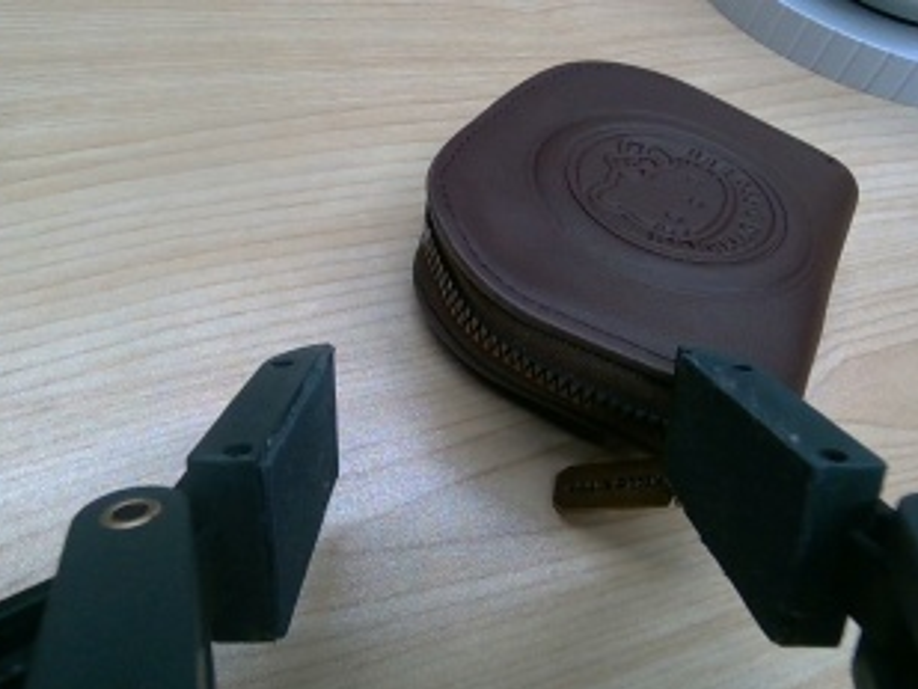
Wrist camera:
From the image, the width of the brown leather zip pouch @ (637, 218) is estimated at 8.4cm.
